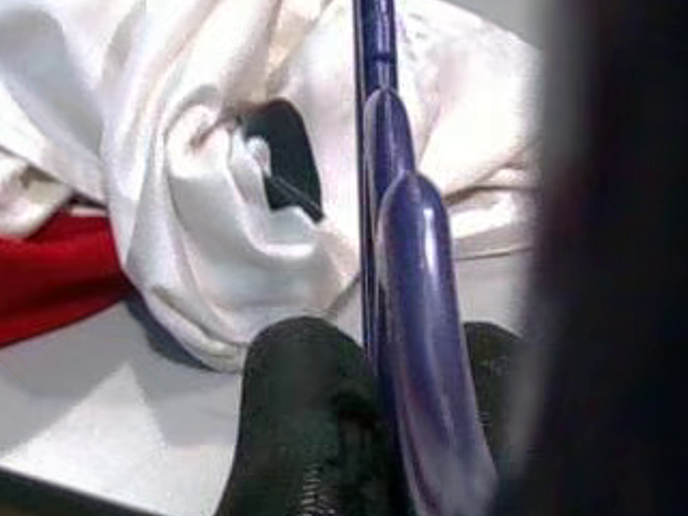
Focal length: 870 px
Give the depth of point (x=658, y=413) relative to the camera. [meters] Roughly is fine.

The depth is 0.07 meters.

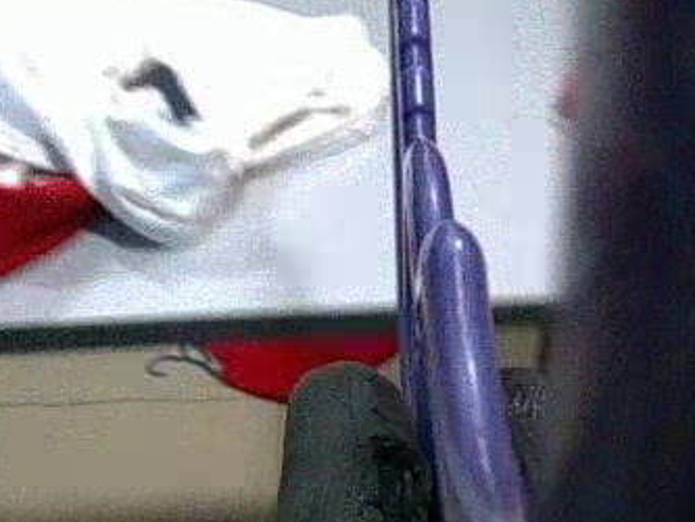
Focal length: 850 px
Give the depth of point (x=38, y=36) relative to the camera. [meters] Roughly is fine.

The depth is 0.41 meters.

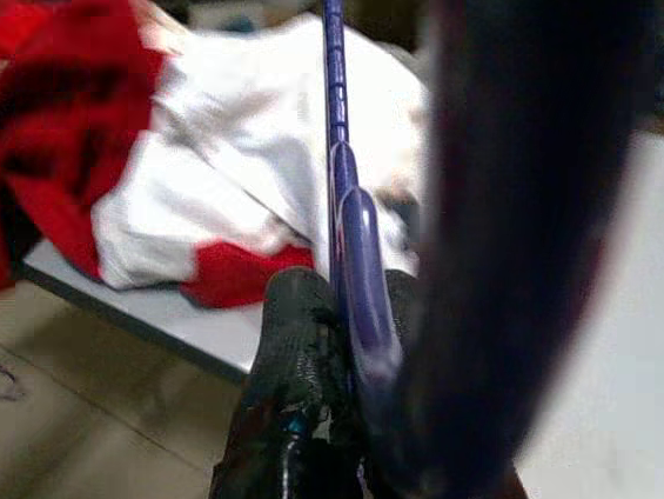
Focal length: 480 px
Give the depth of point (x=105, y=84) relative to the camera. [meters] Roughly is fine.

The depth is 0.32 meters.

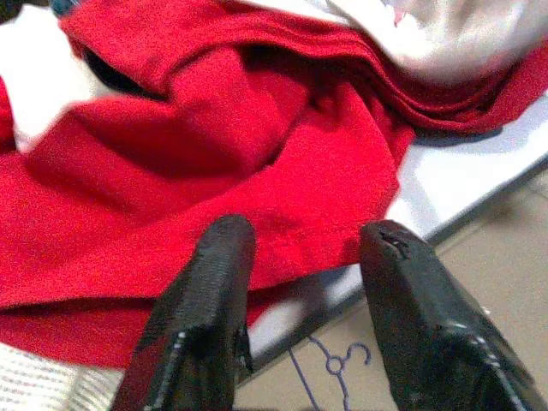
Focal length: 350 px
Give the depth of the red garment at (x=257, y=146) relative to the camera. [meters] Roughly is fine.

The depth is 0.13 meters.

